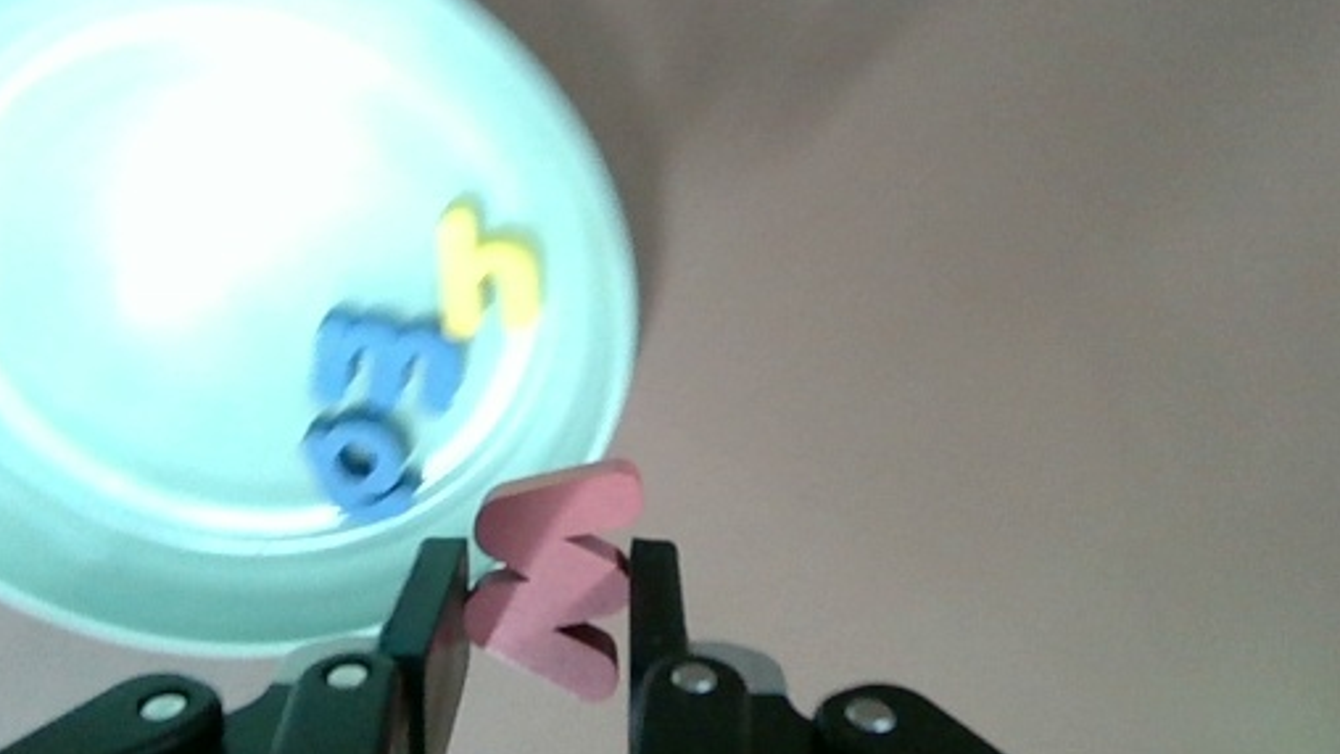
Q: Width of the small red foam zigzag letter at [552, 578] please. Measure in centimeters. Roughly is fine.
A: 2 cm
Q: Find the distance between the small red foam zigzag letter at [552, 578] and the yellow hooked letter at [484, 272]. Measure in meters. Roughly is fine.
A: 0.12 m
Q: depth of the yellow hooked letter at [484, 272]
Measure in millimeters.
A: 256 mm
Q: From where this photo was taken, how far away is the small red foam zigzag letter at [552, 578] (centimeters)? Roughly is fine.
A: 15 cm
